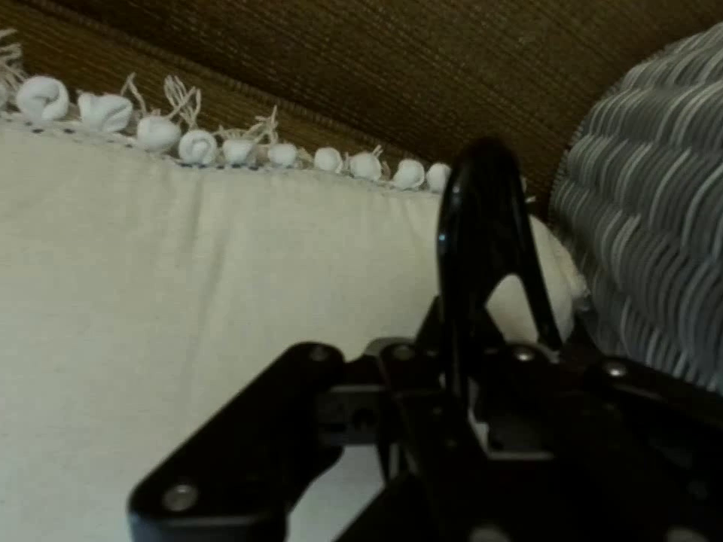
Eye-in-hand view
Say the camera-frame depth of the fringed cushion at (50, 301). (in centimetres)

approximately 16.3cm

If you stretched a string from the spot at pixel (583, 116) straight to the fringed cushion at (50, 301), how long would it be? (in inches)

approximately 10.7in

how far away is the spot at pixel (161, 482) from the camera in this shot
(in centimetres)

approximately 8.6cm

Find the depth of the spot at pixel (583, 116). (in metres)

approximately 0.302m

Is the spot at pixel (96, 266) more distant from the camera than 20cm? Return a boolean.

false

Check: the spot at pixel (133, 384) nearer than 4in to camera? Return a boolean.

false

